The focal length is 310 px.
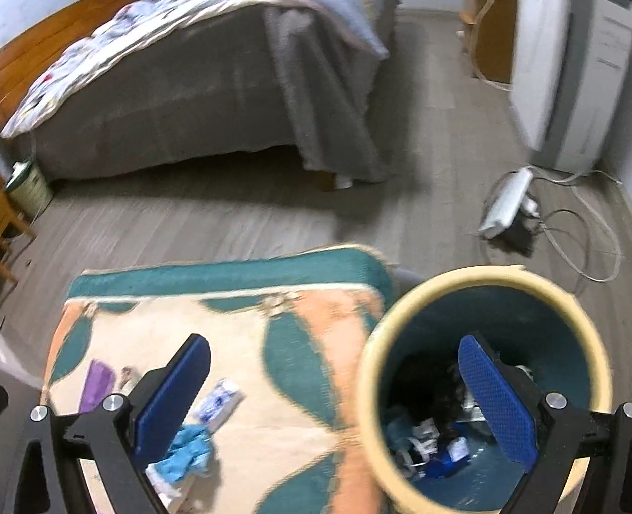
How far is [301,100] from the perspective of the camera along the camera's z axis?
0.534 meters

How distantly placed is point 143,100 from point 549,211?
3.700 ft

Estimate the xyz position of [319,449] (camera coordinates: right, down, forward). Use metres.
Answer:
(0.000, 0.172, 0.238)

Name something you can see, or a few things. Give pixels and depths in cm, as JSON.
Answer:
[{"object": "bin", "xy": [374, 377], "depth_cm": 24.7}]

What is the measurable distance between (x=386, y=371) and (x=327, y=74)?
0.522m

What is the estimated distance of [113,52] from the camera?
2.027ft

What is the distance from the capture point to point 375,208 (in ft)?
2.357

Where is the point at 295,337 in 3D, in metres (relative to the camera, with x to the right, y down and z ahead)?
(-0.022, 0.083, 0.312)

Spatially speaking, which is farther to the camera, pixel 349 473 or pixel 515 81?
pixel 515 81

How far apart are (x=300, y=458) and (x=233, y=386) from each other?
0.101m

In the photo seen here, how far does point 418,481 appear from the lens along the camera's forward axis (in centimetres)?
34.4

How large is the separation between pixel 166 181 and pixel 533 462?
3.728ft

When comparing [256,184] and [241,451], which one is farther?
[256,184]

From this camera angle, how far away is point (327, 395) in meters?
0.268

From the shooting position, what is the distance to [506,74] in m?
1.000

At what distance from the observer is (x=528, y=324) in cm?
28.8

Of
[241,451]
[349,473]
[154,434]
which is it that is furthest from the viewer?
[241,451]

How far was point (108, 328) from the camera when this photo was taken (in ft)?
1.207
